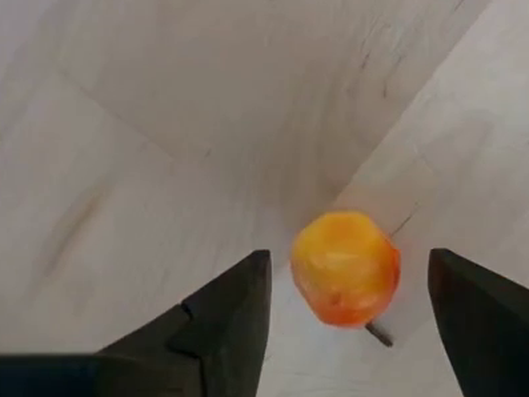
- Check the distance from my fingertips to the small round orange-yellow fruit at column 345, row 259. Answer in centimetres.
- 0.5 cm in a straight line.
